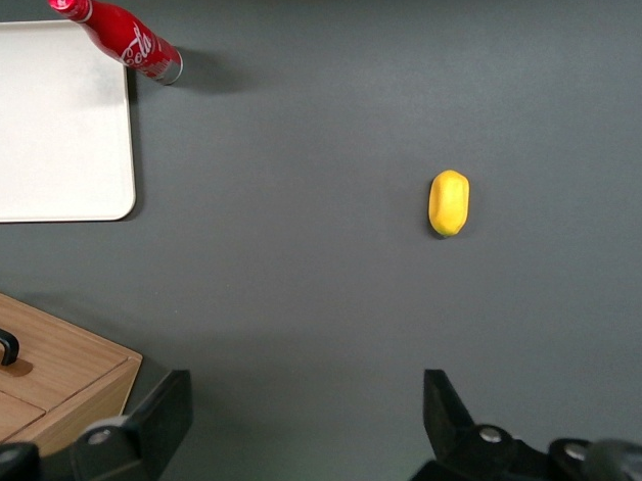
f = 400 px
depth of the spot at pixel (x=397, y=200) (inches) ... 20.8
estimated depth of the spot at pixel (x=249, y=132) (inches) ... 20.9
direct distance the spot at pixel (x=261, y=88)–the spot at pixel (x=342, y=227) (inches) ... 8.5
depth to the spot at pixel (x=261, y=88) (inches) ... 20.7
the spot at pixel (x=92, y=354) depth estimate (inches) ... 20.7
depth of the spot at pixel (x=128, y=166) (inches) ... 21.5
